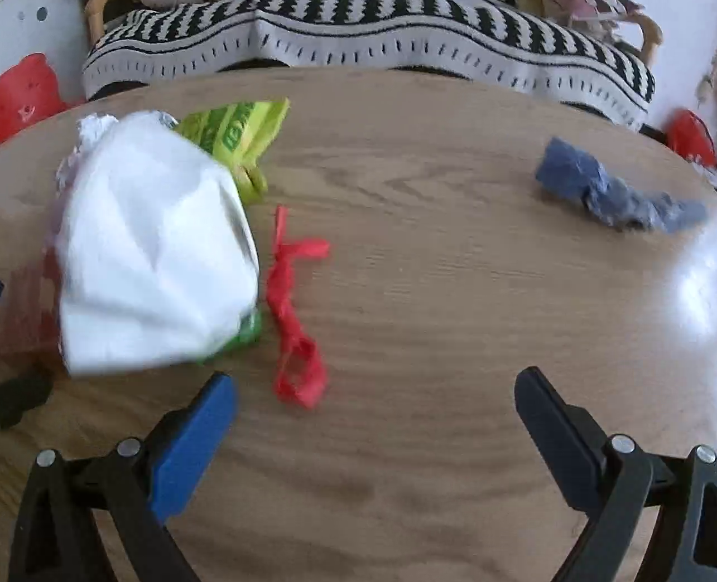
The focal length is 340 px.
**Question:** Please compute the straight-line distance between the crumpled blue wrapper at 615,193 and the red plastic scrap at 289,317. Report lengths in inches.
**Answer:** 7.8

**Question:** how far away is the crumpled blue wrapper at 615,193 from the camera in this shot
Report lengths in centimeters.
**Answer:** 16.0

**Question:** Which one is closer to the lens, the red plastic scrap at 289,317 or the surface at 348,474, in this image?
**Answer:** surface at 348,474

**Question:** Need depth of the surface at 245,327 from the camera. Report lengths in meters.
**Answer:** 0.116

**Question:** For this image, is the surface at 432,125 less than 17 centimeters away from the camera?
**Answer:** no

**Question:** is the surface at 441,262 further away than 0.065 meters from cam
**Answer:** yes

